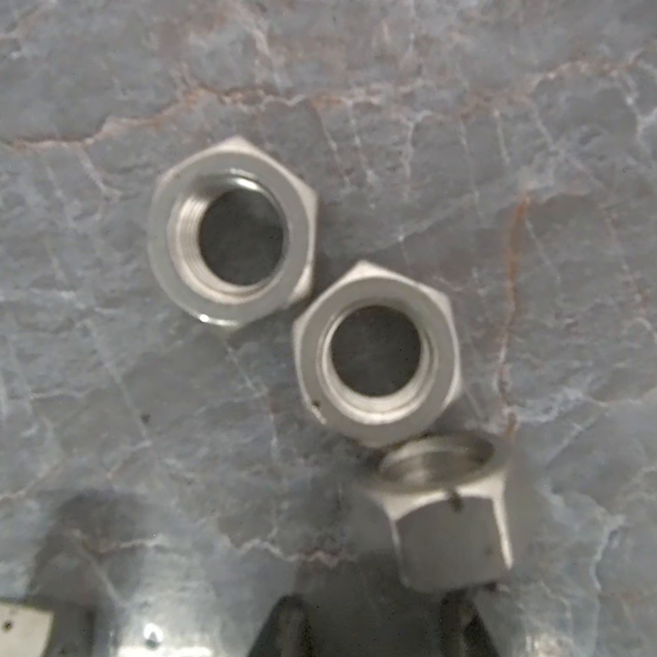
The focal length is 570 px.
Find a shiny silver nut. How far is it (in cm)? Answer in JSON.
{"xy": [228, 184], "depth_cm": 8.4}
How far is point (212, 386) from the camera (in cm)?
9.5
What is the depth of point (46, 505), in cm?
9.7
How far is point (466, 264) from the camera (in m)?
0.093
